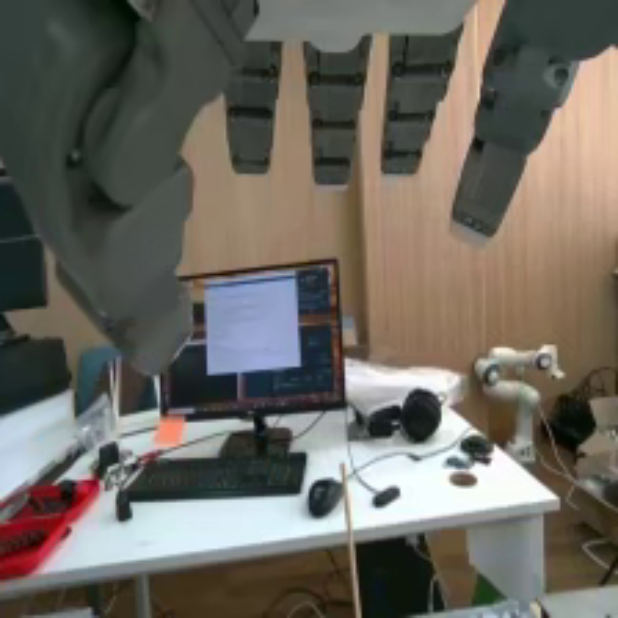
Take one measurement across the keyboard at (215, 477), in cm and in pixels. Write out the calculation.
True span ≈ 42.0 cm
Edge pixels: (133, 481), (301, 474)
Apparent span = √((301 - 133)² + (481 - 474)²) = 168 px
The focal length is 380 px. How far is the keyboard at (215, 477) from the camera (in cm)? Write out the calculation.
Distance from the camera = focal length × true span / apparent span = 380 × 42.0 / 168 = 95.0 cm
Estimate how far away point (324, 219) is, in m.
2.724
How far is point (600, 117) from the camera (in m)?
2.702
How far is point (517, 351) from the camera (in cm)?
248.0
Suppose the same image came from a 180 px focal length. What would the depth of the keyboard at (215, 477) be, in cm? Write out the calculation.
Distance from the camera = focal length × true span / apparent span = 180 × 42.0 / 168 = 45.0 cm
